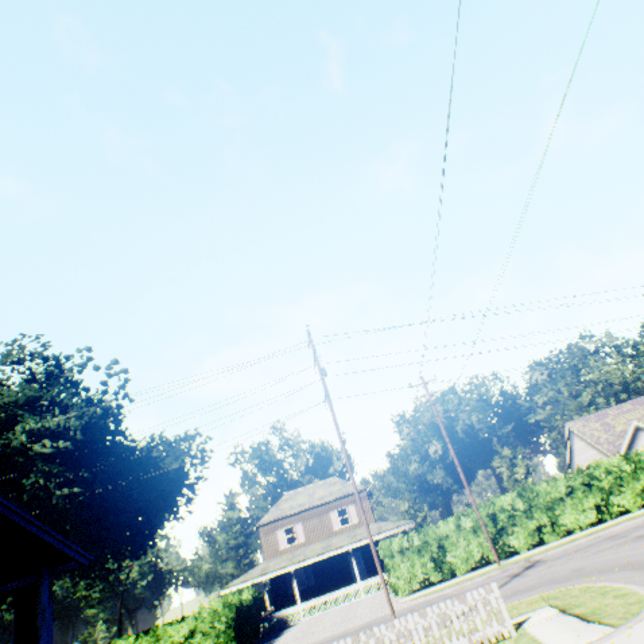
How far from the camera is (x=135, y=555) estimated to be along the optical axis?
182 feet

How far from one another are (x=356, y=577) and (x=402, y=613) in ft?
59.7

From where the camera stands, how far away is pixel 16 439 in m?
45.6

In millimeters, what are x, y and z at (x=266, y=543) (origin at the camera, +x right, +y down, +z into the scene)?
(-4752, 19951, 38928)

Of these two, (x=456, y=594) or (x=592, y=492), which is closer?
(x=456, y=594)

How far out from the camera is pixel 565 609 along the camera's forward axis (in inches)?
444

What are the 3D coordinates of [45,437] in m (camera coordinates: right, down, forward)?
(-27.73, 11.82, 46.04)

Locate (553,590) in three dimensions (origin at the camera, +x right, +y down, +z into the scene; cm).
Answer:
(777, 901, 1372)

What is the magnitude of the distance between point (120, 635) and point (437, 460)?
194 ft

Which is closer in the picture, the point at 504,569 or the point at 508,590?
the point at 508,590

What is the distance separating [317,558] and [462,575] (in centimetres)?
1403

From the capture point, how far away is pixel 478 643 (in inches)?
436

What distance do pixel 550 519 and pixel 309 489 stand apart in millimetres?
22403

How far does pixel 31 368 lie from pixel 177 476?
20.5 metres

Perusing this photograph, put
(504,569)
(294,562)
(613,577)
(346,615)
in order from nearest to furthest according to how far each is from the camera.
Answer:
(613,577) → (504,569) → (346,615) → (294,562)

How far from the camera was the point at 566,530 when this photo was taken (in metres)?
26.5

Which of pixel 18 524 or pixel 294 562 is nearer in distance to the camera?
pixel 18 524

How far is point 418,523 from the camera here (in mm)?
62228

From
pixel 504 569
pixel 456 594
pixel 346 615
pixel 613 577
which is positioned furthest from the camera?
pixel 346 615

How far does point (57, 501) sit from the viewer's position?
151 ft

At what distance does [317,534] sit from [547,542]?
2032 cm

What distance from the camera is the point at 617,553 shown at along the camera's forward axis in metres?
16.1

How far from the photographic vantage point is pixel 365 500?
3929 cm
